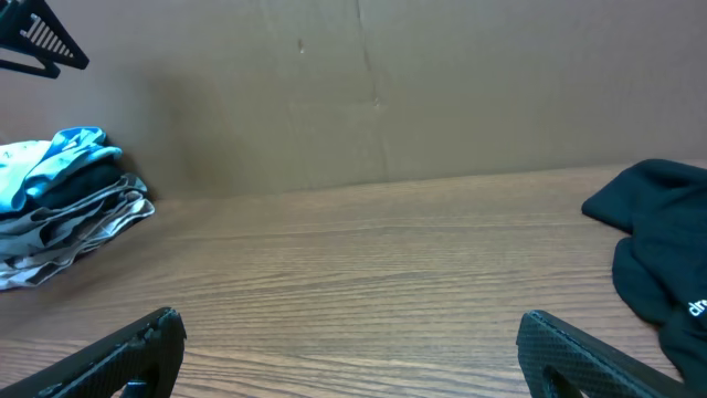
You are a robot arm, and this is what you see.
The z-distance from the camera to the brown cardboard wall at (x=365, y=90) is 57.8 centimetres.
From the lens, the spot at pixel (x=494, y=178) is about 57.9 centimetres away.
Measured from the camera, the spot at pixel (x=29, y=367) is 37.9 centimetres away.
Measured from the camera, the spot at pixel (x=369, y=378) is 29.4 centimetres away.
Relative to the camera, the spot at pixel (x=467, y=223) sits at a depth of 47.5 centimetres.
The distance between the lens and the spot at pixel (x=33, y=307) is 48.4 centimetres.
